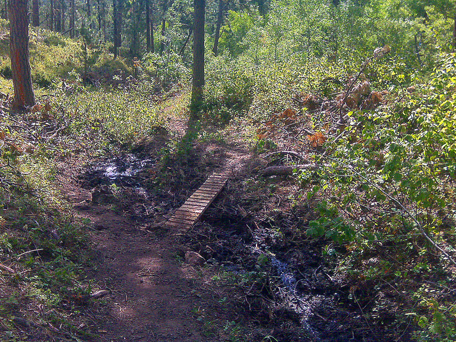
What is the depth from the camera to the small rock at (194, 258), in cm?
531.2
